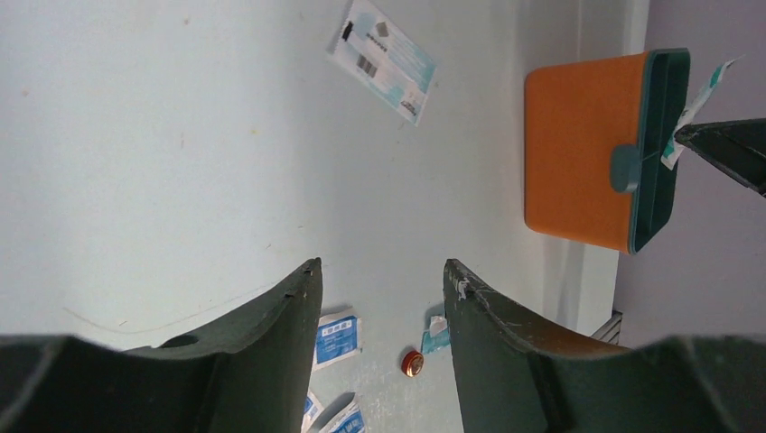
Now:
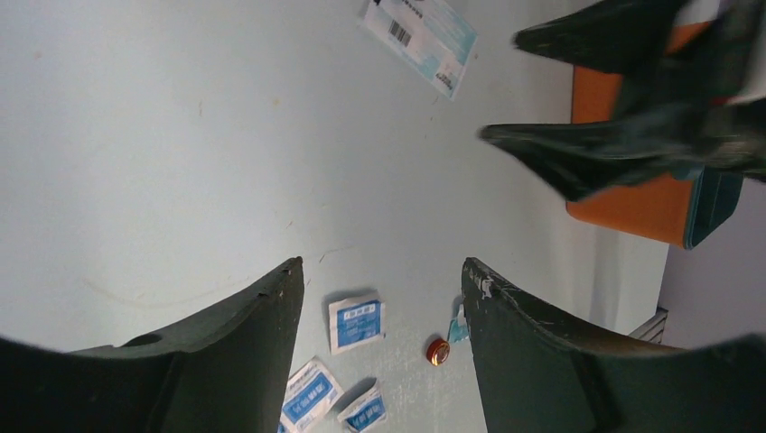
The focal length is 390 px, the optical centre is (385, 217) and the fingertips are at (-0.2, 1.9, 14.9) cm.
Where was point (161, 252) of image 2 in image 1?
[143, 278]
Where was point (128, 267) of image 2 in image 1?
[111, 295]
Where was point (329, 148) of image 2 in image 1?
[304, 173]
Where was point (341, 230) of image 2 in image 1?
[318, 250]
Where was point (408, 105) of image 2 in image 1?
[376, 131]
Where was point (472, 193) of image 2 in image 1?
[439, 210]
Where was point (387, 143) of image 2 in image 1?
[358, 167]
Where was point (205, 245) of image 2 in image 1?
[186, 271]
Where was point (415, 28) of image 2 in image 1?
[380, 61]
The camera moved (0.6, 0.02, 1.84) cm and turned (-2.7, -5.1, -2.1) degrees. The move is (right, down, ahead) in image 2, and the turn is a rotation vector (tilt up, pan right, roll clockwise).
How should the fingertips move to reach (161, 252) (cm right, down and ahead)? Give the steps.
Same point in image 1: (143, 278)
Lens distortion: small
With the camera's turn undone = (143, 278) rotated by (2.7, 5.1, 2.1) degrees = (188, 249)
Parallax in x = 188 - 161 = 27 px
Pixels from centre = 188 - 385 = -197 px
Depth = (focal length * move right - pixels from centre * move ahead) / parallax = (390 * 0.6 - (-197) * 1.84) / 27 = (234 - (-362.48)) / 27 = 596.48 / 27 = 22.1 cm
Right of the camera ~ -12.9 cm
Down from the camera ~ 2.0 cm
From the fingertips = (right, down, depth) - fingertips = (-12.9, 2.0, 22.1) - (-0.2, 1.9, 14.9) = (-12.7, 0.1, 7.2) cm
Would the fingertips close on that exact spot? no
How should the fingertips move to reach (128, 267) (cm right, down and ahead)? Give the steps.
Same point in image 1: (111, 295)
Lens distortion: small
With the camera's turn undone = (111, 295) rotated by (2.7, 5.1, 2.1) degrees = (160, 263)
Parallax in x = 160 - 128 = 32 px
Pixels from centre = 160 - 385 = -225 px
Depth = (focal length * move right - pixels from centre * move ahead) / parallax = (390 * 0.6 - (-225) * 1.84) / 32 = (234 - (-414)) / 32 = 648 / 32 = 20.2 cm
Right of the camera ~ -13.5 cm
Down from the camera ~ 2.6 cm
From the fingertips = (right, down, depth) - fingertips = (-13.5, 2.6, 20.2) - (-0.2, 1.9, 14.9) = (-13.3, 0.7, 5.3) cm
Would the fingertips close on that exact spot? no
